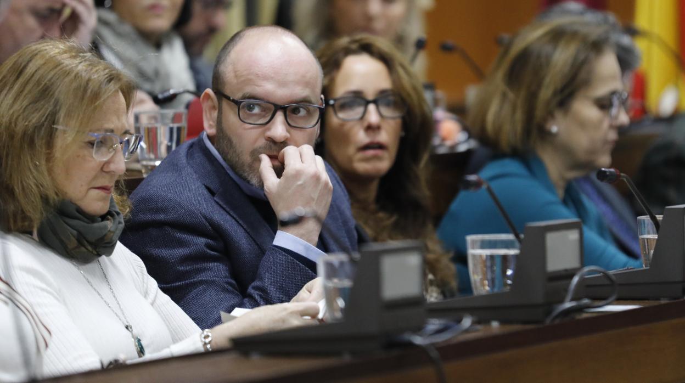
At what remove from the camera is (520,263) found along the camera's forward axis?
336 cm

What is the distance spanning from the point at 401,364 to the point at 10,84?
3.87 feet

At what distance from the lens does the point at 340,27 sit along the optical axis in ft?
28.4

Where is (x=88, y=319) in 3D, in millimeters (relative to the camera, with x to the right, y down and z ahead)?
(-461, 232, 3592)

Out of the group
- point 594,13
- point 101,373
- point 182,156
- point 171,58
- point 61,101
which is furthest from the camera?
point 594,13

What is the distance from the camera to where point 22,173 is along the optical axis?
11.5ft

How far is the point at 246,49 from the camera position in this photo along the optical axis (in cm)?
480

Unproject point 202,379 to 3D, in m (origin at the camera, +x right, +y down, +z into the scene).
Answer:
(-0.18, 0.25, 2.59)

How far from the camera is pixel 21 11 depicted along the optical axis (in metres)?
5.50

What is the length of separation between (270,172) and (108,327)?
3.21 feet

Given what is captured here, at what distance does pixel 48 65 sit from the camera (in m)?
3.65

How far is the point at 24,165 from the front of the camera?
11.6 feet

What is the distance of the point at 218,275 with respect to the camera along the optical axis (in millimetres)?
4355

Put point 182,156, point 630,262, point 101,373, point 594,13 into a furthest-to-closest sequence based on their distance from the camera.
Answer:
1. point 594,13
2. point 630,262
3. point 182,156
4. point 101,373

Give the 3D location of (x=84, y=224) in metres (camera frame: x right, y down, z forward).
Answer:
(-0.47, 0.06, 3.59)

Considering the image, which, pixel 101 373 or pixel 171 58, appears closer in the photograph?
pixel 101 373

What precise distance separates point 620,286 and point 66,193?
1107 mm

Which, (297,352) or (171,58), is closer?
(297,352)

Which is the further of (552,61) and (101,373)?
(552,61)

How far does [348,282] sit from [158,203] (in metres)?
1.61

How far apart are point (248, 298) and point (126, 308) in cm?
43

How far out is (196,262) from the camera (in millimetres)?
4371

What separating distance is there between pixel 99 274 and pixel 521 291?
923mm
